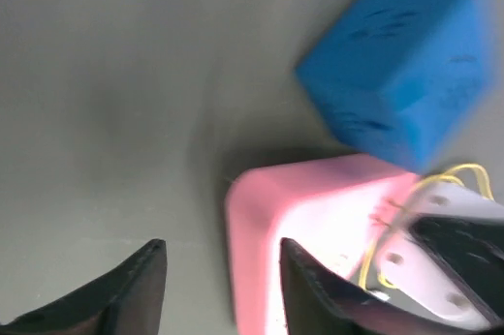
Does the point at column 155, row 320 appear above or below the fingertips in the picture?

Below.

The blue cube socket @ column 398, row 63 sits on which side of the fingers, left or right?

Right.

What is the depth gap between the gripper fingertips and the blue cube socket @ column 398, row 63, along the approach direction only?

5.6 cm.

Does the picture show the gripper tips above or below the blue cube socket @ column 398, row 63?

Below.

